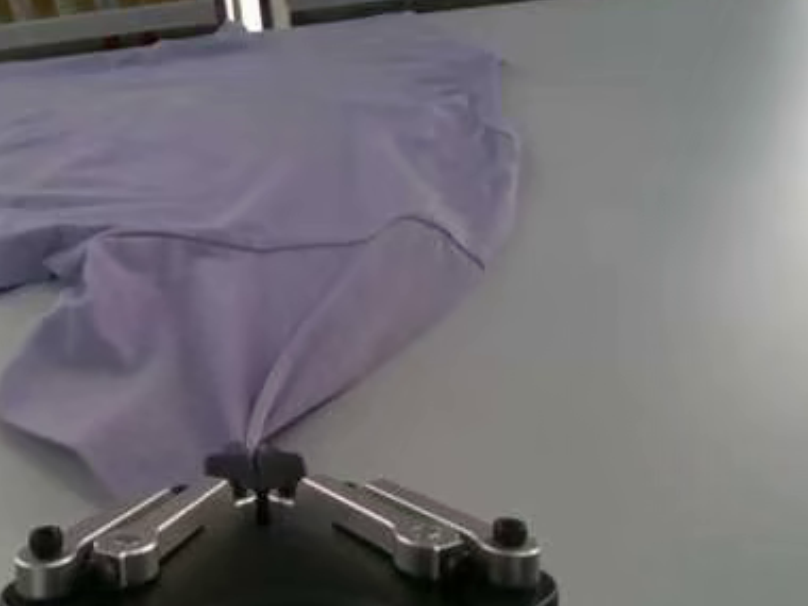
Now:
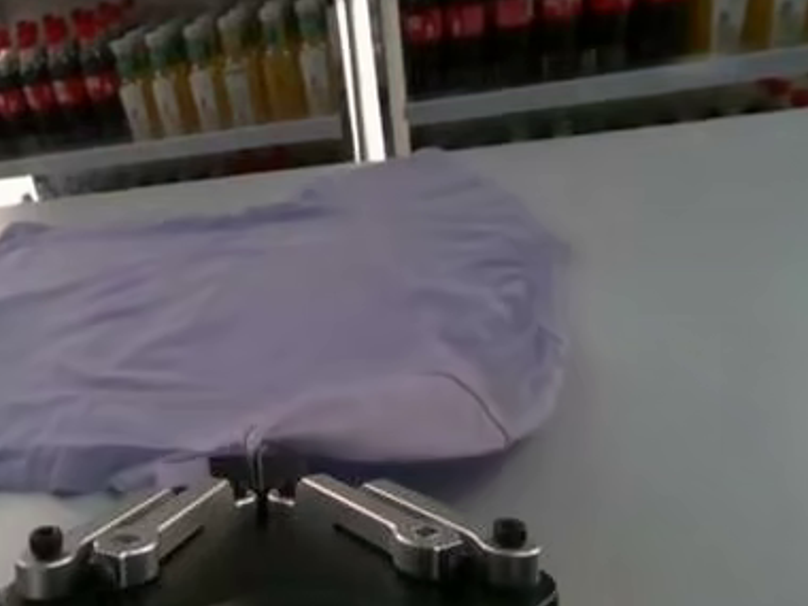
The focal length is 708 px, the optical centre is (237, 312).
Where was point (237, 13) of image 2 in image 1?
out of view
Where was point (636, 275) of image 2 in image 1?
[559, 158]
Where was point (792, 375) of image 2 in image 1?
[751, 270]
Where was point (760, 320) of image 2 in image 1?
[705, 206]
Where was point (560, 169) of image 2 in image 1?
[462, 42]
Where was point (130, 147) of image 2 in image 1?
out of view
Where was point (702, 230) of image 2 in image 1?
[626, 107]
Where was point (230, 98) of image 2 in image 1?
out of view
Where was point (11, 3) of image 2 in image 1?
out of view
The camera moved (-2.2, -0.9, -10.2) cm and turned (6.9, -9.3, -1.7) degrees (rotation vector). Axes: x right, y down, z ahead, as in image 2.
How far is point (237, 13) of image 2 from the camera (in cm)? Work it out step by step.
In image 1: out of view, so can't triangulate
Depth by eye ≈ 127.2 cm
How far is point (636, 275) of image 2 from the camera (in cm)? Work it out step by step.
In image 1: (559, 158)
Lens distortion: small
Corrected for the turn = (559, 158) rotated by (-6.9, 9.3, 1.7) degrees = (706, 247)
Shift in x = 706 - 636 = 70 px
Pixels from centre = 706 - 237 = 469 px
Depth = (focal length · move right - pixels from centre · move ahead) / shift = (708 · (-2.2) - 469 · (-10.2)) / 70 = (-1557.6 - (-4783.8)) / 70 = 3226.2 / 70 = 46.1 cm
